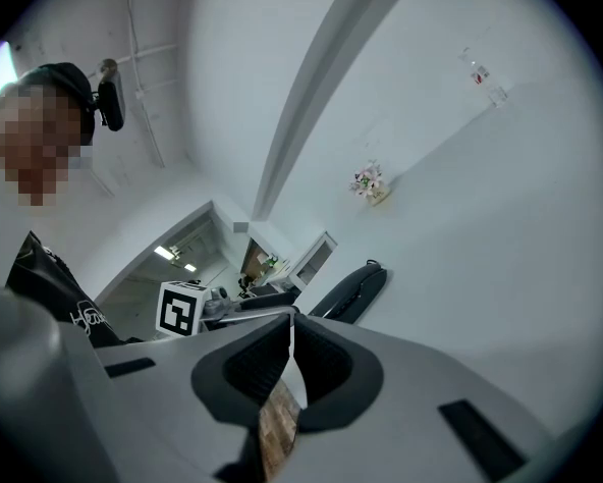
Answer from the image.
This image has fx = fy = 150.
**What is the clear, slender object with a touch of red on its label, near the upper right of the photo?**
A clear plastic bottle.

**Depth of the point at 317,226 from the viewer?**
1.416 meters

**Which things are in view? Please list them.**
In view are a gripper, a person wearing a cap, a cube with a black-and-white marker, a dark elongated object with a loop, a small flower arrangement and a clear bottle.

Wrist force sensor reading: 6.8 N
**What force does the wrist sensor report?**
The wrist sensor reports a force of 6.8 N.

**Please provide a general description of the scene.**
The photo is a tilted, wide-angle view of a white-walled room, with a grey and black gripper in the foreground. Several items rest on a pale surface, and a person in dark clothing is at the left. Beyond them, an opening leads to a further area with bright ceiling lights.

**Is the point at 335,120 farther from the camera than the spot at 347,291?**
yes

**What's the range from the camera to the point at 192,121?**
1.185 meters

